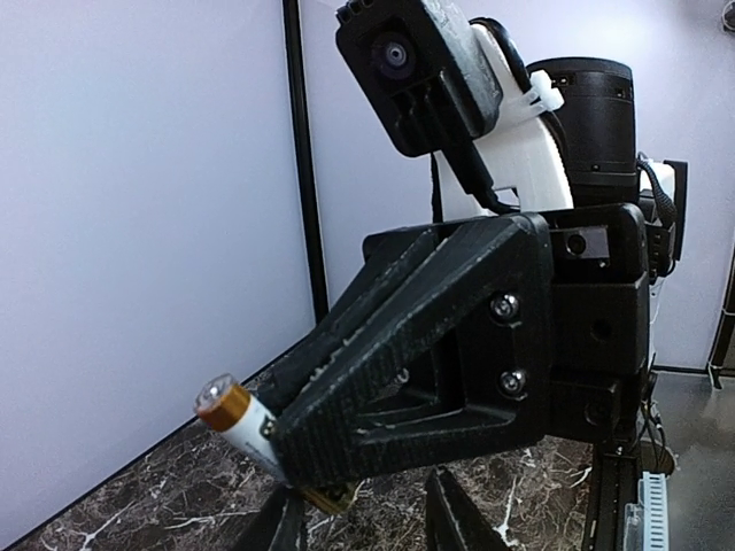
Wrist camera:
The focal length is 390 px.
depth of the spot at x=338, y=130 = 92.6 centimetres.
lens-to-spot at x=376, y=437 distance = 8.1 centimetres.
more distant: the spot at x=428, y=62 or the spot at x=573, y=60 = The spot at x=573, y=60.
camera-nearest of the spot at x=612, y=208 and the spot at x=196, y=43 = The spot at x=612, y=208.
